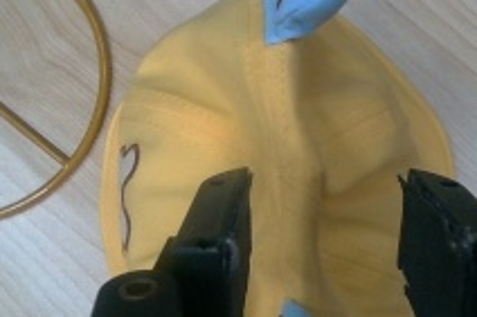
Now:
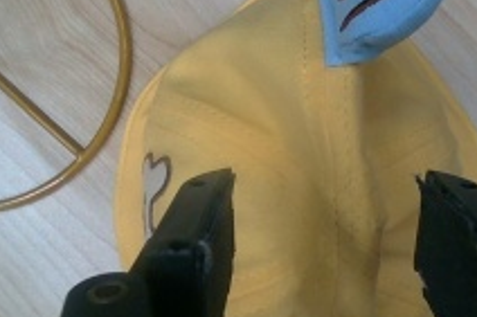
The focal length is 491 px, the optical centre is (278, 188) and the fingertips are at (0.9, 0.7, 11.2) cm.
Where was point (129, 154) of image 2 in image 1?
[111, 158]
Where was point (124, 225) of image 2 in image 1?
[109, 226]
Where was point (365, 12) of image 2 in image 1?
out of view
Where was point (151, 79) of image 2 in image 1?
[128, 88]
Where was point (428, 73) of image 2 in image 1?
[378, 58]
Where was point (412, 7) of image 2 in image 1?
out of view
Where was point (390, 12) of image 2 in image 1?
out of view
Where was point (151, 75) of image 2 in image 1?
[130, 86]
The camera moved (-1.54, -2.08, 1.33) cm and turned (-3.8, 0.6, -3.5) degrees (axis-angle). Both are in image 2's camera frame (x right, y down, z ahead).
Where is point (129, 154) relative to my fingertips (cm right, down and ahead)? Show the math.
In image 1: (111, 158)
Lens distortion: small
Without the rotation = (111, 158) rotated by (3.8, -0.6, 3.5) degrees = (107, 115)
Shift in y = 115 - 154 = -39 px
Pixels from centre = 115 - 188 = -73 px
Depth = (focal length × move down - pixels from centre × move ahead) / shift = (491 × (-2.08) - (-73) × 1.33) / (-39) = (-1021.28 - (-97.09)) / (-39) = -924.19 / (-39) = 23.7 cm
Right of the camera = (x - centre x) × depth / focal length = (129 - 278) × 23.7 / 491 = -7.2 cm
Down from the camera = (y - centre y) × depth / focal length = (154 - 188) × 23.7 / 491 = -1.6 cm
Offset = (right, down, depth) - fingertips = (-7.2, -1.6, 23.7) - (0.9, 0.7, 11.2) = (-8.1, -2.3, 12.5) cm
Would closing now pinch that exact spot? no
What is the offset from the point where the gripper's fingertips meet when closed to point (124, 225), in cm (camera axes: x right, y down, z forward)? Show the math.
In image 1: (109, 226)
Lens distortion: small
Without the rotation = (109, 226) rotated by (3.8, -0.6, 3.5) degrees = (103, 183)
Shift in y = 183 - 225 = -42 px
Pixels from centre = 183 - 188 = -5 px
Depth = (focal length × move down - pixels from centre × move ahead) / shift = (491 × (-2.08) - (-5) × 1.33) / (-42) = (-1021.28 - (-6.65)) / (-42) = -1014.63 / (-42) = 24.2 cm
Right of the camera = (x - centre x) × depth / focal length = (124 - 278) × 24.2 / 491 = -7.6 cm
Down from the camera = (y - centre y) × depth / focal length = (225 - 188) × 24.2 / 491 = 1.8 cm
Offset = (right, down, depth) - fingertips = (-7.6, 1.8, 24.2) - (0.9, 0.7, 11.2) = (-8.5, 1.1, 13.0) cm
Would closing now pinch that exact spot? no
